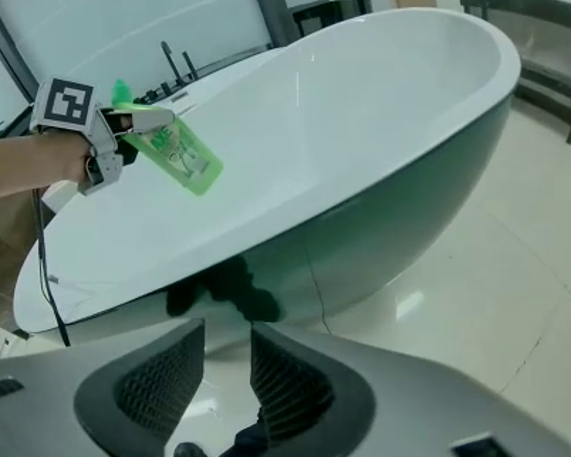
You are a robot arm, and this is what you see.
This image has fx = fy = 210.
Which one is more distant from the lens: the bottle @ (171, 152) or point (93, 108)? the bottle @ (171, 152)
Say the depth of point (218, 112). Measure in metres. Roughly is fine. 0.60 m
Which sits further from the lens, point (378, 338) or point (183, 73)? point (183, 73)
Depth check: is point (195, 27) in front of point (49, 271) from the camera's point of view? Write 1 for yes and 0 for no. 0
Estimate how far the bottle @ (171, 152) lies from the tub @ (378, 100) in the physical scene. Measure in metres. Roughly is fine. 0.58 m
How far does the camera sit from the tub @ (378, 100)? Measure in metres. Roughly is fine. 0.56 m
Checking: how far is point (402, 100) from my camera right now? Measure in metres. Roughly is fine. 0.50 m
